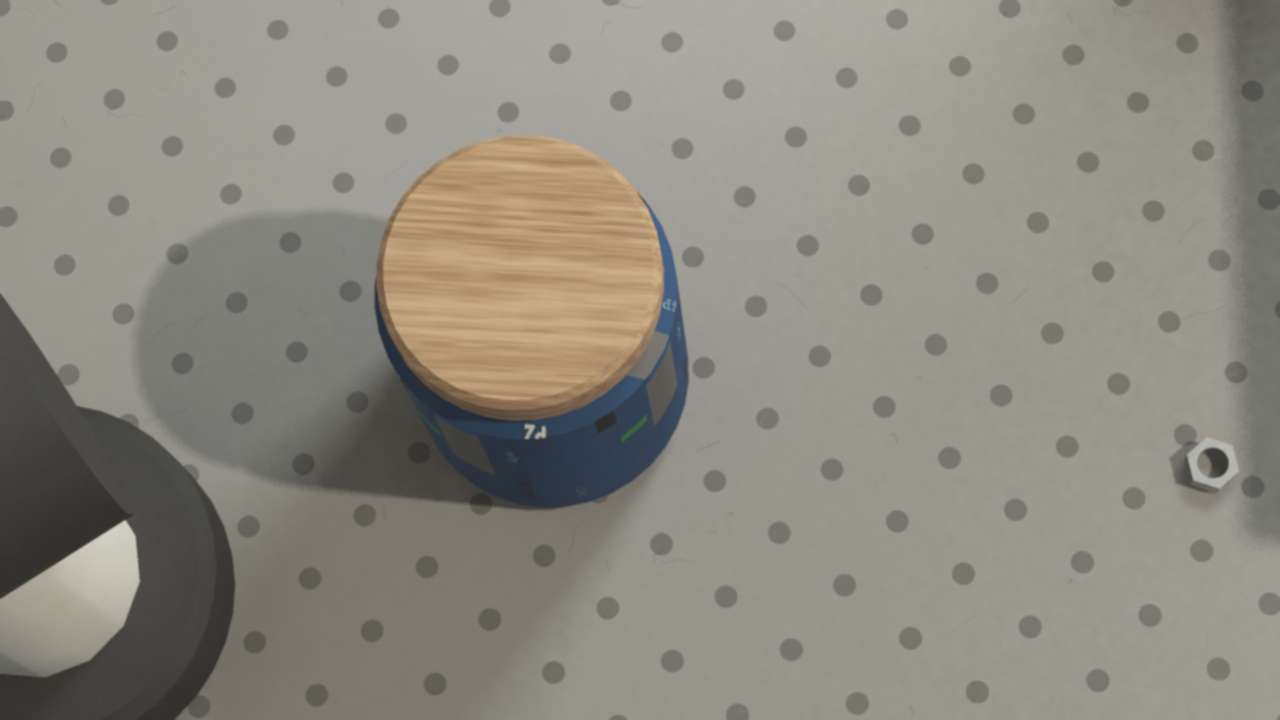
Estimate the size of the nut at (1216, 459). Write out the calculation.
Real size ≈ 1.6 cm
Edge pixels: (1190, 484), (1232, 446)
Size in the image = √((1232 − 1190)² + (484 − 446)²) = 57 px
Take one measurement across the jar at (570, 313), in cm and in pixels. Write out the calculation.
Real size ≈ 7.5 cm
Edge pixels: (386, 351), (678, 292)
Size in the image = √((678 − 386)² + (351 − 292)²) = 298 px
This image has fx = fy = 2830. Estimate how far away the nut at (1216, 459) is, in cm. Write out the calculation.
Distance from the camera = focal length × real size ÷ size in the image = 2830 × 1.6 ÷ 57 = 79.4 cm
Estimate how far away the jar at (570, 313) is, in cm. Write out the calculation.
Distance from the camera = focal length × real size ÷ size in the image = 2830 × 7.5 ÷ 298 = 71.2 cm
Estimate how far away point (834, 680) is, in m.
0.78
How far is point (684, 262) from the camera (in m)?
0.81
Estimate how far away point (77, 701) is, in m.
0.76
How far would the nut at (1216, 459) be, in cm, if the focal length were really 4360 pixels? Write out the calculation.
Distance from the camera = focal length × real size ÷ size in the image = 4360 × 1.6 ÷ 57 = 122.4 cm
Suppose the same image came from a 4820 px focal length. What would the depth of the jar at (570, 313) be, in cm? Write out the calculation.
Distance from the camera = focal length × real size ÷ size in the image = 4820 × 7.5 ÷ 298 = 121.3 cm
